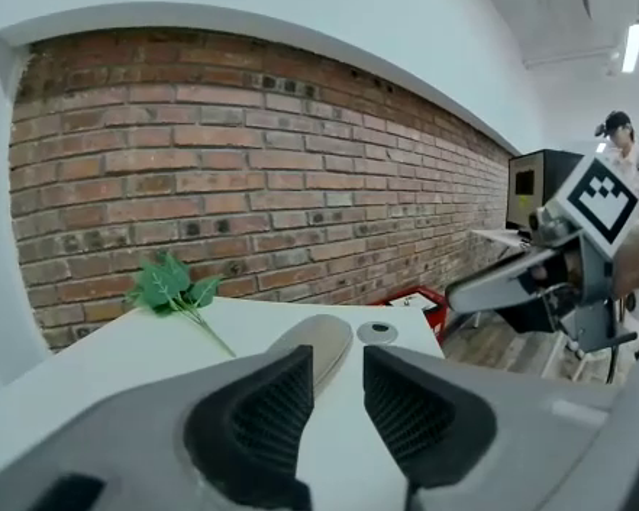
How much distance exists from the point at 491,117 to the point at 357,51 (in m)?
1.127

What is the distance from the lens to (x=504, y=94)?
1105 mm

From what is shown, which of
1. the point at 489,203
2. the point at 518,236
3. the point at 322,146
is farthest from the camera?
the point at 489,203

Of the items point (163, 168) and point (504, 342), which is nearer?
point (163, 168)

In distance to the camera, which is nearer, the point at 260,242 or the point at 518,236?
the point at 260,242

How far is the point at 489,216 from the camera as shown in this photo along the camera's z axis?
4.781 feet

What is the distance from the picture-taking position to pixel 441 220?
1077mm

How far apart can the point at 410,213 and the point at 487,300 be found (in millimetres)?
859

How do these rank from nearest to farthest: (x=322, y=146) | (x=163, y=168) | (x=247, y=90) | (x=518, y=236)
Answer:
1. (x=163, y=168)
2. (x=247, y=90)
3. (x=322, y=146)
4. (x=518, y=236)

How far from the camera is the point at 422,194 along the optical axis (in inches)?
37.63

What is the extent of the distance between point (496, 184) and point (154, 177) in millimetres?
2199

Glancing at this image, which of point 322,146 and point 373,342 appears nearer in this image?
point 373,342

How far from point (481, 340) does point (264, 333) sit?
1.594m

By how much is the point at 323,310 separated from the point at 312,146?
0.502 m

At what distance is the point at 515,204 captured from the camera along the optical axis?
1018mm

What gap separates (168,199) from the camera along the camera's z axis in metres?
0.484

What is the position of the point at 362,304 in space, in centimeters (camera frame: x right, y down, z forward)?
(17.7, 20.5, 88.1)

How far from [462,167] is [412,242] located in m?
0.671

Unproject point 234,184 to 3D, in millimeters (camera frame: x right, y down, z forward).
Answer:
(-232, -189, 557)

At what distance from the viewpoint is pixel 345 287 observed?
818mm

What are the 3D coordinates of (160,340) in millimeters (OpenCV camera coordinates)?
(-274, 148, 325)

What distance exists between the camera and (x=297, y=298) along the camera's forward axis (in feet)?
2.376

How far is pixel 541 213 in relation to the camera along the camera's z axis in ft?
0.489
